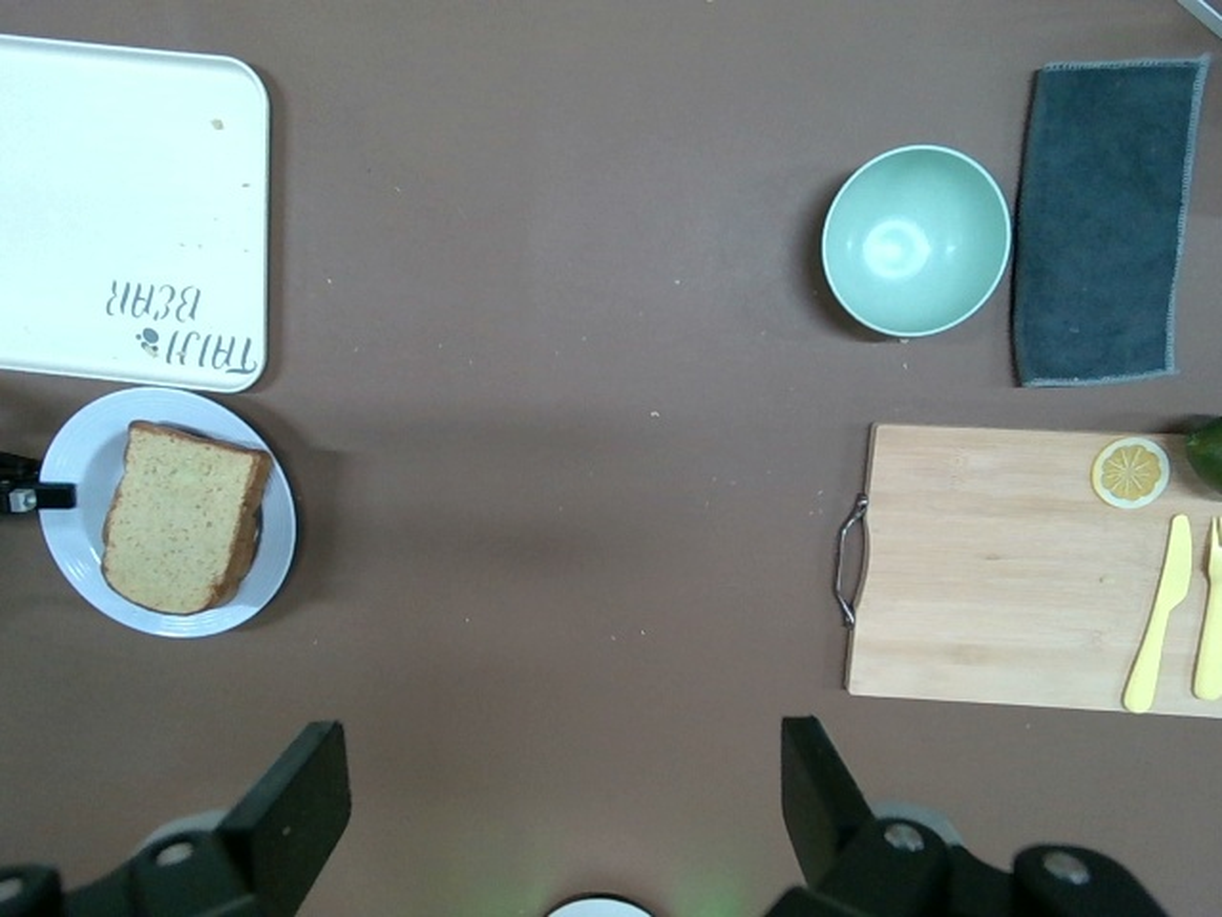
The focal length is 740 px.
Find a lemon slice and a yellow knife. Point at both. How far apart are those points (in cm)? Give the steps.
Lemon slice: at (1131, 472), depth ≈ 58.2 cm
Yellow knife: at (1177, 564), depth ≈ 59.3 cm
Gap in the image plane ≈ 8.7 cm
Depth gap = 59.3 - 58.2 = 1.1 cm
Straight-line distance = √(gap in the image plane² + depth gap²) = √(8.7² + 1.1²) = 8.8 cm
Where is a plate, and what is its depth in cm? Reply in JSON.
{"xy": [86, 449], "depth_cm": 63.9}
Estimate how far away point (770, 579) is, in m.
0.63
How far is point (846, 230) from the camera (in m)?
0.56
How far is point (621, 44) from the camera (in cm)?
56.5
